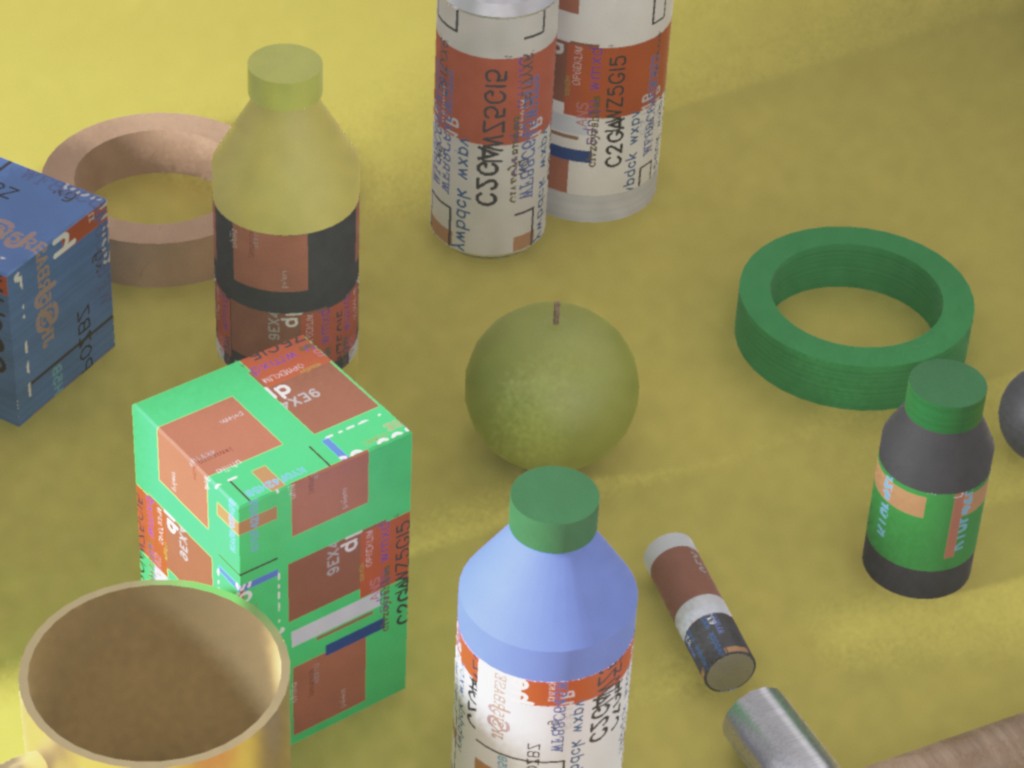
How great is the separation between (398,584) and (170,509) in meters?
0.090

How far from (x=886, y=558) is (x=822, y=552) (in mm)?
33

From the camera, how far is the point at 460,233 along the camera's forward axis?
4.182 feet

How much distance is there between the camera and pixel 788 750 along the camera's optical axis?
1.013m

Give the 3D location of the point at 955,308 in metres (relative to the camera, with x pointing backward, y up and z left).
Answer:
(-1.230, 0.033, -0.194)

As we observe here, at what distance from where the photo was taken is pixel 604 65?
1.258 meters

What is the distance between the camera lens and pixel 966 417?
42.12 inches

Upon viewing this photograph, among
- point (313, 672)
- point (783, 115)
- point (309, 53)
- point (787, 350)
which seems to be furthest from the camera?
point (783, 115)

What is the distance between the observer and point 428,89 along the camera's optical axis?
1.394 meters

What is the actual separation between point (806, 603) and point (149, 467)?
0.276 meters

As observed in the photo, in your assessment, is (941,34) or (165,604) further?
(941,34)

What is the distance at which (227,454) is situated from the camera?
0.972 meters

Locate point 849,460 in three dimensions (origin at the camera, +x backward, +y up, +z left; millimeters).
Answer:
(-1183, -32, -142)

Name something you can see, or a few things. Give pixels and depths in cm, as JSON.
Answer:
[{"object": "bottle", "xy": [544, 635], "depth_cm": 94.3}, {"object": "box", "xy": [287, 516], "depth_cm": 96.8}]

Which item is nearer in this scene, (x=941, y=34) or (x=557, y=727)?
(x=557, y=727)

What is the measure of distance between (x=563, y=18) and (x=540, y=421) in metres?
0.215

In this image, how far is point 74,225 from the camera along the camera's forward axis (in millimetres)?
1158

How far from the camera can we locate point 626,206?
131.2 centimetres
